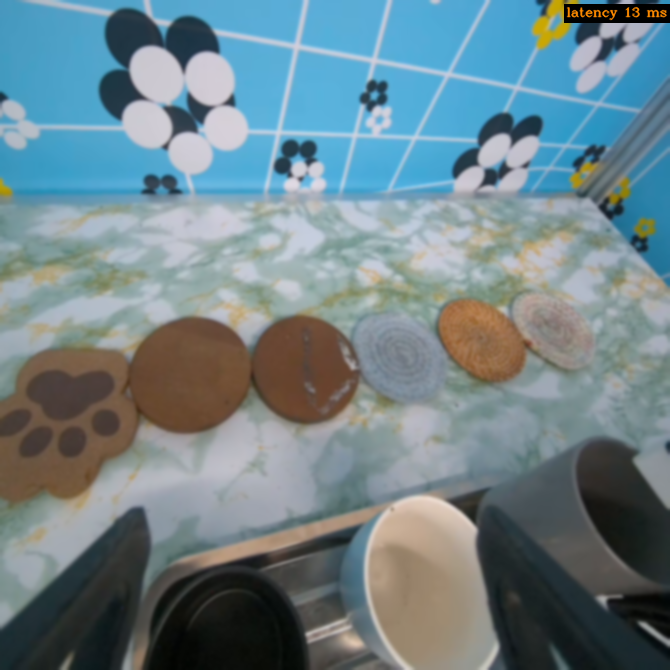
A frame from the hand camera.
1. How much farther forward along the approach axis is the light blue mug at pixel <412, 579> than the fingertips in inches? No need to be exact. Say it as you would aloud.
Four inches.
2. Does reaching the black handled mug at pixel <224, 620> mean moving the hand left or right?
Left.
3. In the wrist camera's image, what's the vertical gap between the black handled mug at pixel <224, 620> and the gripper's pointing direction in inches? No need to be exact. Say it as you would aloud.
Down: eight inches.
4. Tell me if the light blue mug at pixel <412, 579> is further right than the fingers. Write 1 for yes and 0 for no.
1
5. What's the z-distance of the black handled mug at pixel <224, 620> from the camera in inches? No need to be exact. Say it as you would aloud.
Ten inches.
